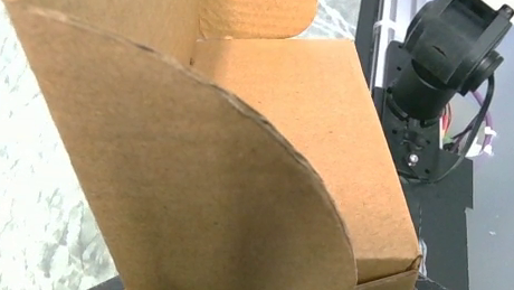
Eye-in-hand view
(1) The paper box @ (225, 140) within 4 centimetres of the fingers' ends?
Solution: no
